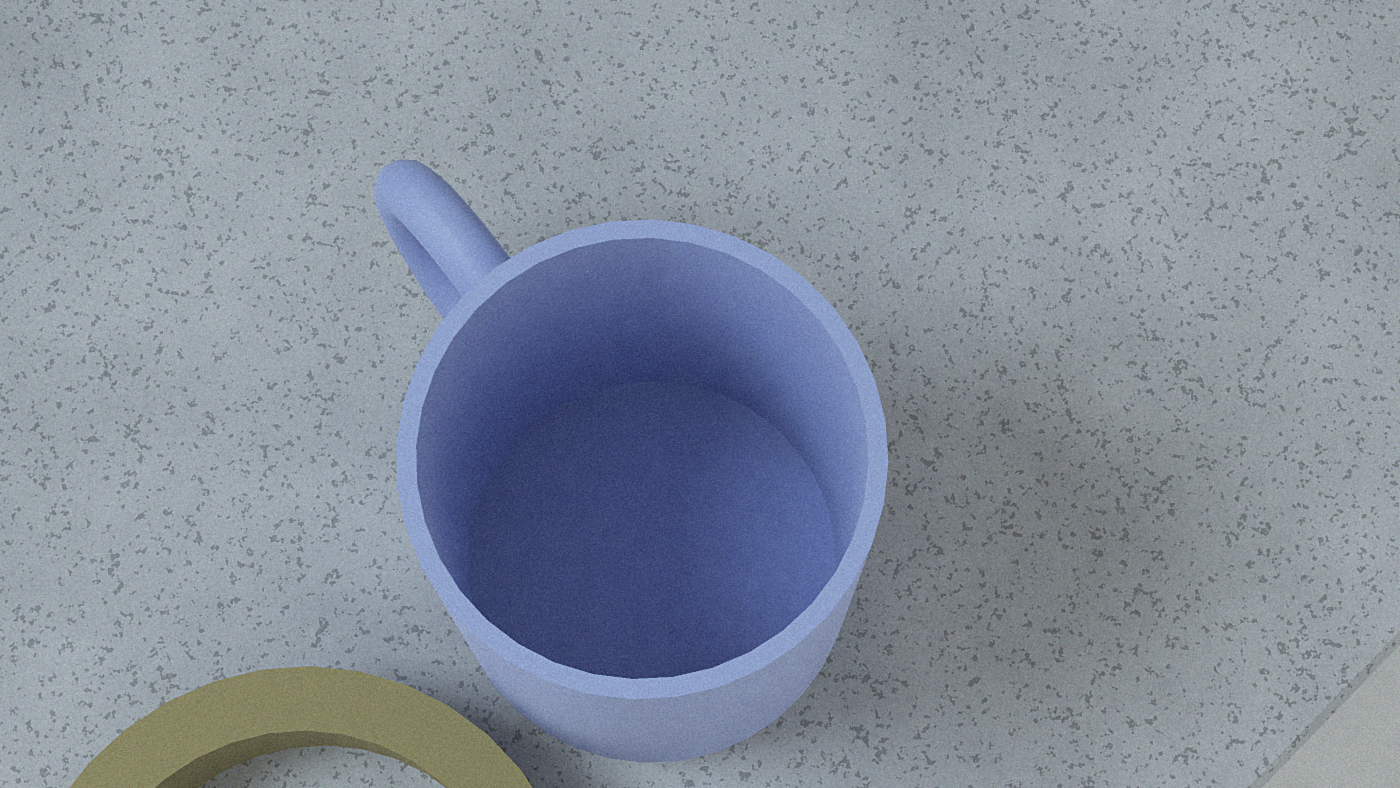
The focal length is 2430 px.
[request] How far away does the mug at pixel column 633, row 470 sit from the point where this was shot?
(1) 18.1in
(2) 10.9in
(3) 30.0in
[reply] 1
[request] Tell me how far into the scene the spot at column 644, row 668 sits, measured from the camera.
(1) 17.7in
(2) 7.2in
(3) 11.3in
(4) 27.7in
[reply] 1
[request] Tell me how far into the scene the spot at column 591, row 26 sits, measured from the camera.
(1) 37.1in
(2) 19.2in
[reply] 2
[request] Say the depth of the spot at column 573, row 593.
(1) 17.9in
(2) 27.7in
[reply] 1
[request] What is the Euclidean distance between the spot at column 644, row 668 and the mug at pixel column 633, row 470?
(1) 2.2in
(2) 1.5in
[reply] 2
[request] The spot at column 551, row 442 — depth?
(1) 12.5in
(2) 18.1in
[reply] 2
